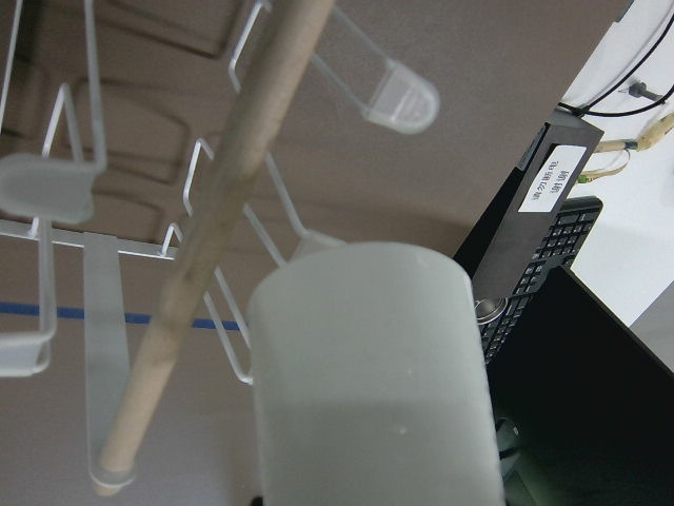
A string stretched from the surface at (129, 294) to the surface at (469, 164) would measure 0.29 meters.
From the look of it, the surface at (129, 294) is 0.36 meters from the camera.
The surface at (560, 158) lies at roughly 0.50 meters from the camera.
Along the camera's viewing axis, the surface at (483, 81) is 0.36 meters out.
The range from the camera to the surface at (480, 111) is 0.38 meters.
